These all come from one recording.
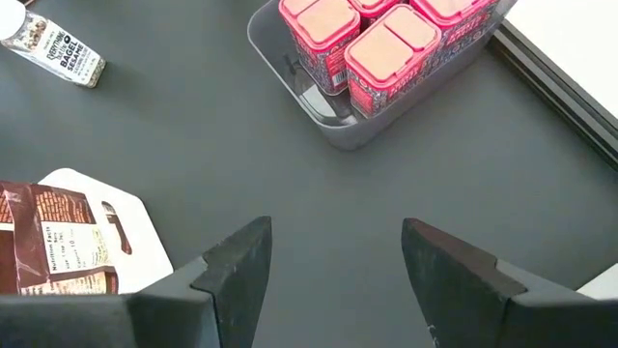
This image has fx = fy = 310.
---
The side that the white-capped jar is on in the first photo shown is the left.
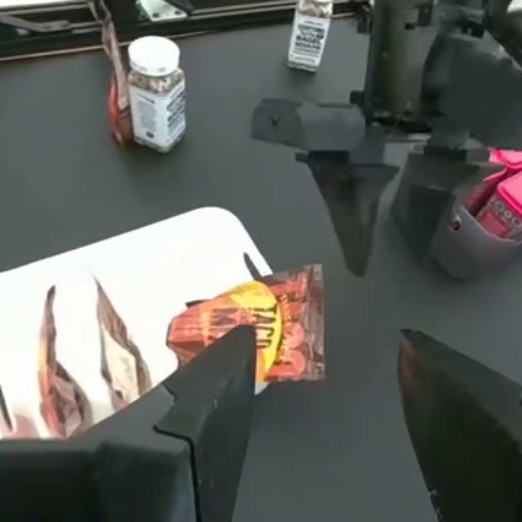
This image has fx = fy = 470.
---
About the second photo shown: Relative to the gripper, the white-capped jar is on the left.
